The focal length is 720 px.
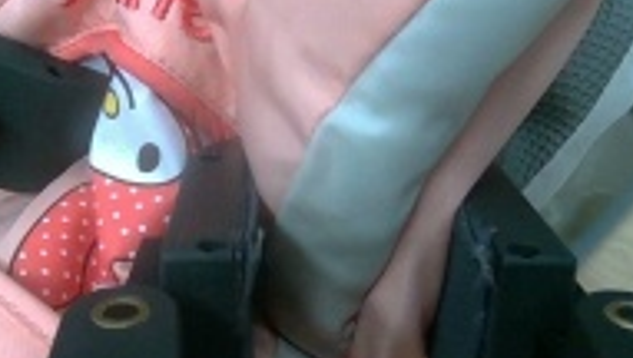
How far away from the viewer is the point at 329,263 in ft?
0.28

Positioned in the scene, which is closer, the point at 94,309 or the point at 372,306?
the point at 94,309

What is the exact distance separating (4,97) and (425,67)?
0.188 feet

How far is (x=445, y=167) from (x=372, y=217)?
0.01 m

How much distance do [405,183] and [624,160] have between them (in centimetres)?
21.7

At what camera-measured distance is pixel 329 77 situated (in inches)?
2.95

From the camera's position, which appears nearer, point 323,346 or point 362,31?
point 362,31

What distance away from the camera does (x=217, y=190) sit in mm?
83

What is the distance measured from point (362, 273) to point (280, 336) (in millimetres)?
15

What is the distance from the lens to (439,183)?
0.09 m

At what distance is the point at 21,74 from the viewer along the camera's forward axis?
0.10 metres

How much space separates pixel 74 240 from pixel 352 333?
0.120 feet

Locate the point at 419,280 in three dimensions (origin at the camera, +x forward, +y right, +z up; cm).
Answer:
(8.8, 1.2, -1.2)

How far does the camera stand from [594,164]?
0.30 metres

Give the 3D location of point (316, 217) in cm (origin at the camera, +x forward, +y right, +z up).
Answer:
(8.2, 0.0, -0.4)

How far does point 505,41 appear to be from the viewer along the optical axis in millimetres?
71

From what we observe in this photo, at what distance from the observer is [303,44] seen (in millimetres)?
76

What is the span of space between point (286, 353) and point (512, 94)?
0.04 meters

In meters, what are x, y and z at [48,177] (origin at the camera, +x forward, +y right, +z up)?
(0.096, -0.037, 0.000)

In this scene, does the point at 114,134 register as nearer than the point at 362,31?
No

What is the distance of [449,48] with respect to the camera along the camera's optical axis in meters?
0.07
